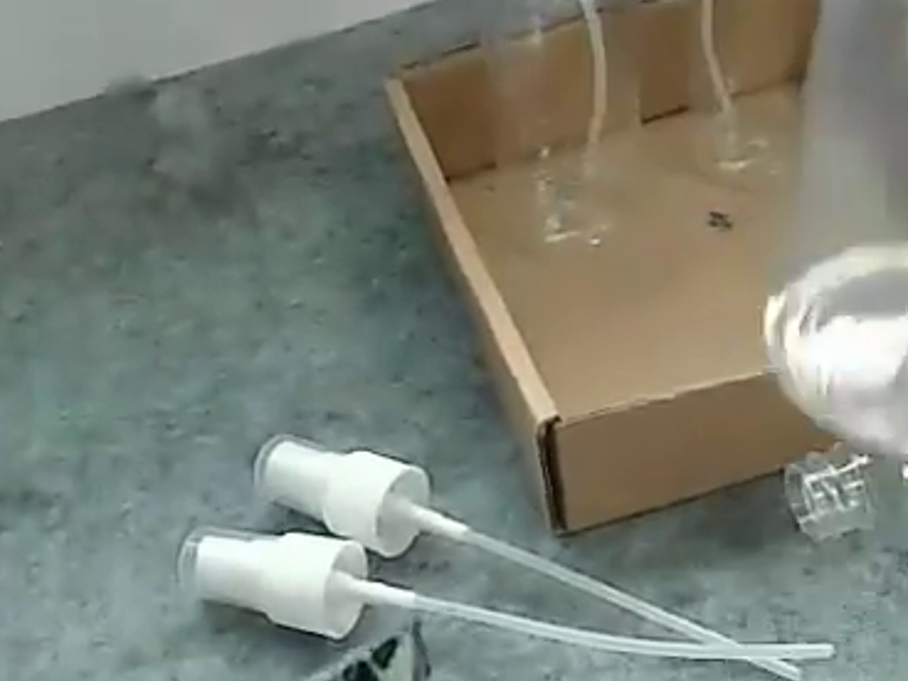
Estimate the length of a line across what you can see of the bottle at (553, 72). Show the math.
True size: about 4.5 cm
Opposite edges: (488, 76), (636, 68)
Size in the image = sqrt((636 - 488)^2 + (76 - 68)^2) = 148 px
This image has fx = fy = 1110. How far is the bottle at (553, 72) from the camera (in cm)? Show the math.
Distance from the camera = focal length * true size / size in the image = 1110 * 4.5 / 148 = 33.8 cm
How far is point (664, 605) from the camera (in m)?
0.255
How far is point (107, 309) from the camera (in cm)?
35.0
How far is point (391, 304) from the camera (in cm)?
33.1
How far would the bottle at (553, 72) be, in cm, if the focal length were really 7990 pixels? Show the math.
Distance from the camera = focal length * true size / size in the image = 7990 * 4.5 / 148 = 242.9 cm
